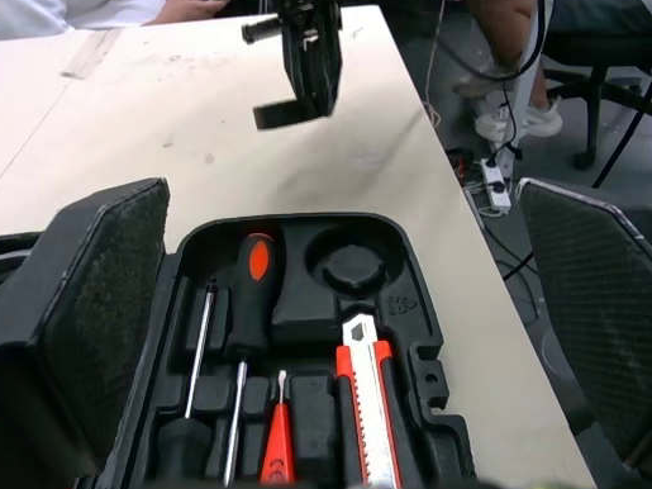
Between point [255, 321] and point [79, 331], what's the distance? [centimeters] No need to be exact. Estimated: 19 centimetres.
Which has the larger distance to the camera, point [100, 172] or point [79, 331]? Point [100, 172], it's more distant.
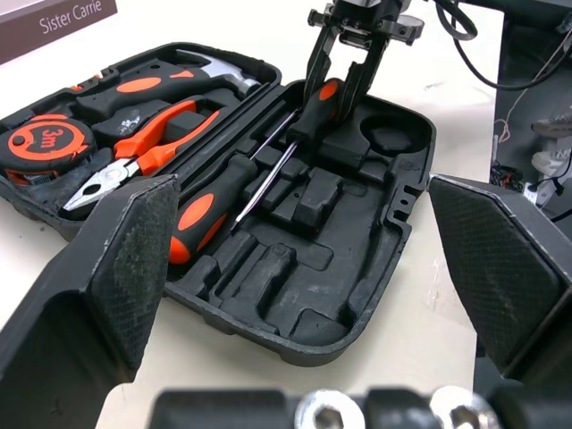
Between point [73, 29] and point [415, 22], what's the distance? [centimeters] No need to be exact. Estimated: 43 centimetres.
Which has the larger distance to the camera, point [73, 29] or point [387, 167]? Point [73, 29], it's more distant.
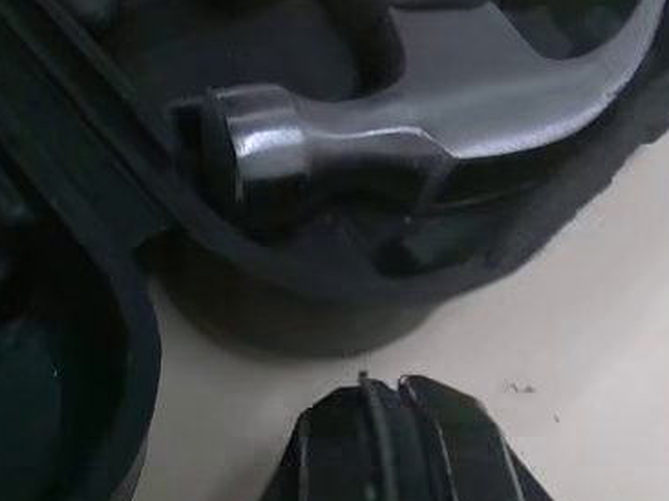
Between point [437, 452] and point [414, 2], what's the distance? [centimeters] No need to be exact. Estimated: 9 centimetres.
Which has the larger distance to the camera, point [384, 130] or point [251, 247]? Point [384, 130], it's more distant.
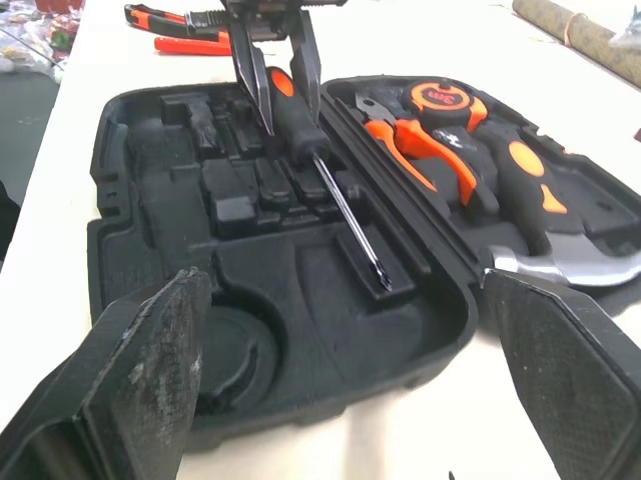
Between point [492, 147] and point [389, 439], what's the distance? [centimeters] No need to be exact. Estimated: 20 centimetres.
Which has the larger distance to the camera, point [301, 381] or point [547, 24]? Point [547, 24], it's more distant.
